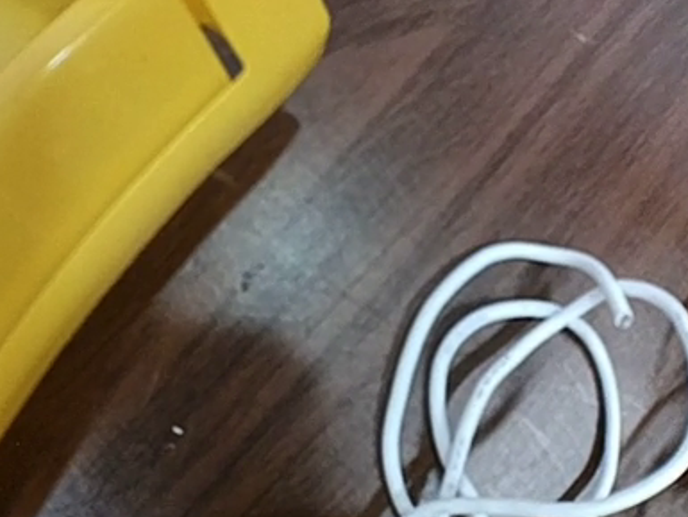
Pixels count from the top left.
Looking at this photo, what's the depth of point (620,453), in m? A rough figure will do. Leave out the unit.
Answer:
0.11
Any idea how far point (642,204) is from point (619,474), in m? A rough figure will do. Leave out the unit.
Answer:
0.06
What's the depth to point (567,224), in m? A rough figure will do. Leave out the unit.
Answer:
0.11
I want to know how far point (619,474) is from the camera. Give it in m. A rough figure will do. Leave out the unit.
Answer:
0.11
Is point (352,101) less than 0.07 metres out from the lens? True or false?
Answer:
false
From the camera, how far is point (642,204), in m? A rough figure will do. Leave out the unit.
Answer:
0.12
Point (329,303) is how far from the camera, in m? A rough figure will do. Leave out the unit.
Answer:
0.10
